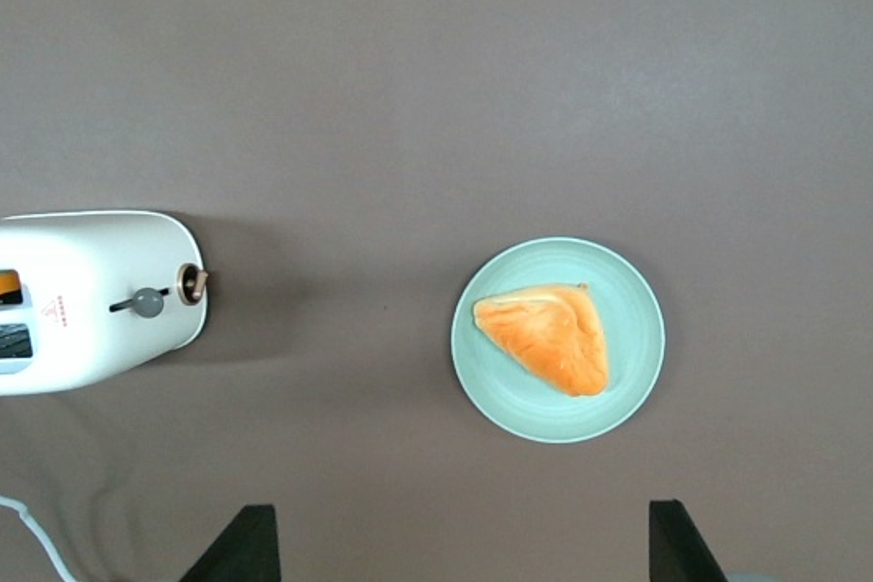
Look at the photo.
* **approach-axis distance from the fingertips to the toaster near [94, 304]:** 12.2 inches
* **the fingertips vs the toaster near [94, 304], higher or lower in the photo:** lower
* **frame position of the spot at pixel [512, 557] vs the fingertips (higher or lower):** lower
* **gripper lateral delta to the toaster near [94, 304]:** left by 11.8 inches
